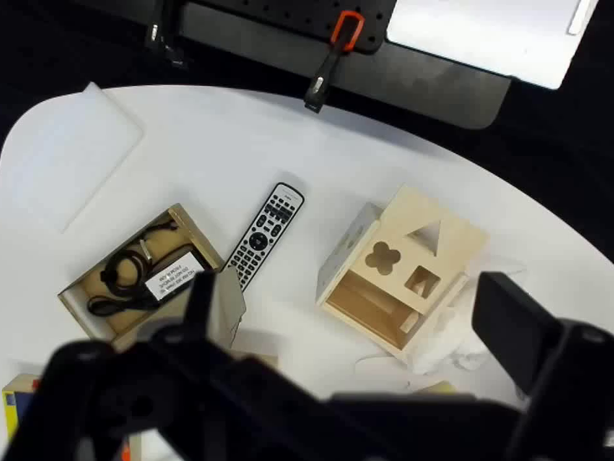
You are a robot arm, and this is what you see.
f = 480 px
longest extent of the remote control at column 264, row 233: 16.5 centimeters
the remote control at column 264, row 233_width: 4.9 centimeters
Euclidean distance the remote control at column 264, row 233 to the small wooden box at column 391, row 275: 21.2 centimeters
